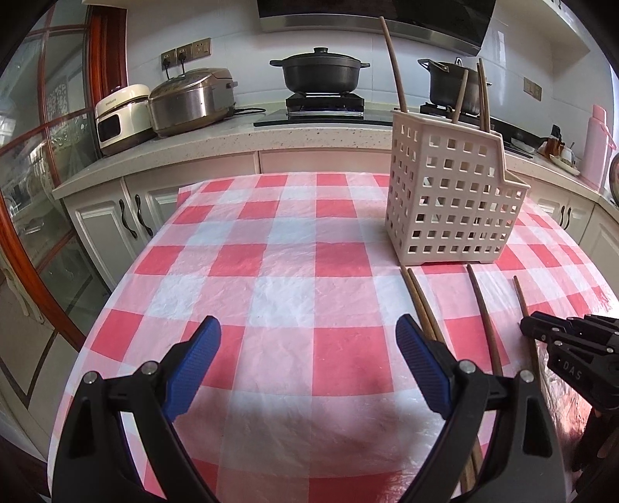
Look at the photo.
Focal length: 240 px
What's the distance from my viewpoint to the spot at pixel (357, 242)?
(A) 50.1 cm
(B) 8.1 cm
(C) 27.3 cm
(D) 14.8 cm
Answer: (C)
Depth check: which is nearer the camera, the spot at pixel (341, 105) or the spot at pixel (278, 379)?
(A) the spot at pixel (341, 105)
(B) the spot at pixel (278, 379)
Answer: (B)
The spot at pixel (361, 135) or the spot at pixel (242, 263), which one's closer?
(A) the spot at pixel (361, 135)
(B) the spot at pixel (242, 263)
Answer: (B)
depth of the spot at pixel (407, 334)
(A) 20.7 cm
(B) 14.5 cm
(C) 10.2 cm
(D) 7.1 cm
Answer: (C)
Tell me the distance from the viewpoint to the spot at pixel (501, 175).
(A) 37.5 cm
(B) 16.0 cm
(C) 24.5 cm
Answer: (B)
